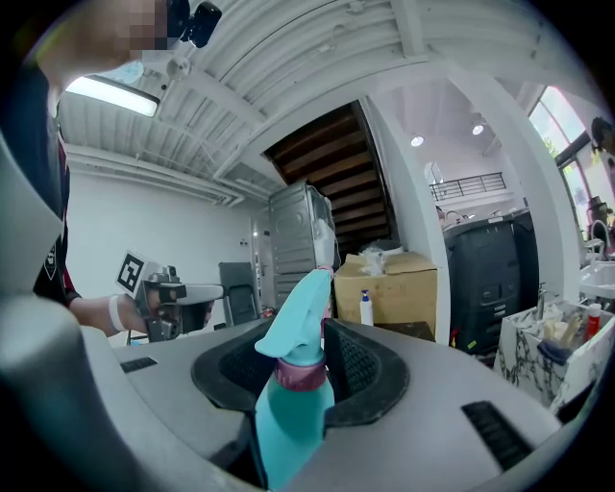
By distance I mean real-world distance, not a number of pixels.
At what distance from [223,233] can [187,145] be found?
5.006 ft

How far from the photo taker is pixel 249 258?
2.781m

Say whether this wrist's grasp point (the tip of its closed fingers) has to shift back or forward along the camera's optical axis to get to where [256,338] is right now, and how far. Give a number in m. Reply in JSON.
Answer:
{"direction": "back", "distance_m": 0.035}

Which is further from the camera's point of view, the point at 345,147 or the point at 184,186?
the point at 184,186

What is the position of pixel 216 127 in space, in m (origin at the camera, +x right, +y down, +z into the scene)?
(-1.074, -1.413, 1.269)

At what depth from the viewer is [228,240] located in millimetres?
2464

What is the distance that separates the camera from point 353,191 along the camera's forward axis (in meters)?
2.110

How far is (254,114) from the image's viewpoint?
118.4 centimetres

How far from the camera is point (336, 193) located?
2134 mm

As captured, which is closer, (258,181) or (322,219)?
(322,219)

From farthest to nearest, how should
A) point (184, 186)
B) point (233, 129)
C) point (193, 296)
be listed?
point (184, 186), point (233, 129), point (193, 296)

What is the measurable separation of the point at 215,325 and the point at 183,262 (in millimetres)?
1065

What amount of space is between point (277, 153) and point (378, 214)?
6.148 ft

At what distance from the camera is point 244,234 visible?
2.787 metres

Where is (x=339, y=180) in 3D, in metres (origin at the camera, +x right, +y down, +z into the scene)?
(0.481, -0.976, 2.012)

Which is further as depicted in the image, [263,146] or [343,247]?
[343,247]

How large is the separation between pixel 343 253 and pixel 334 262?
151.7cm

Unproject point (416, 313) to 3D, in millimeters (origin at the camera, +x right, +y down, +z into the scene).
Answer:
(530, 328, 568)

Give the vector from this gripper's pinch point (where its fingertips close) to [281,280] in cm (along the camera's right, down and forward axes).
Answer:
(-24.0, 27.1, 124.0)

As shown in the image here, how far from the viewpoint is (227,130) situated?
135.7cm

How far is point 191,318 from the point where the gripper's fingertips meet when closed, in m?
0.223

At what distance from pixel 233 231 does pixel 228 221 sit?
0.668 ft

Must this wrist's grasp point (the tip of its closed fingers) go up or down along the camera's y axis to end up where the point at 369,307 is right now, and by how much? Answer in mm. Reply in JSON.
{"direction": "down", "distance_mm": 239}

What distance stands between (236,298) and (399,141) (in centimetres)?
278.7

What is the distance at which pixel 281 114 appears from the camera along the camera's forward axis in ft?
3.751

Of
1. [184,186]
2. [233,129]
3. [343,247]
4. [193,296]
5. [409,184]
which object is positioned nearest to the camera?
[193,296]

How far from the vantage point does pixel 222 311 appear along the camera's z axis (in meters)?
2.001
